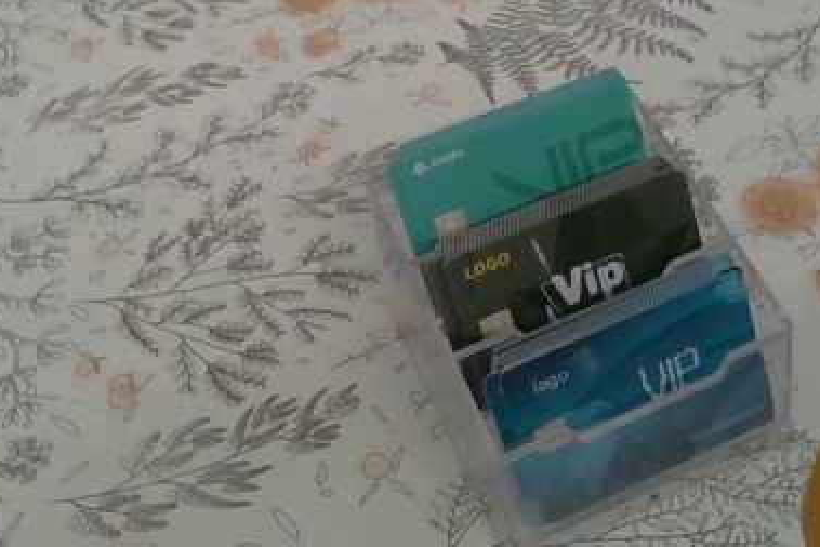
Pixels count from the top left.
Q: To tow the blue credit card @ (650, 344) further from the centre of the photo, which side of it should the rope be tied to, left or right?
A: Right
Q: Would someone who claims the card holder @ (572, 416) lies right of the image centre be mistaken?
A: No
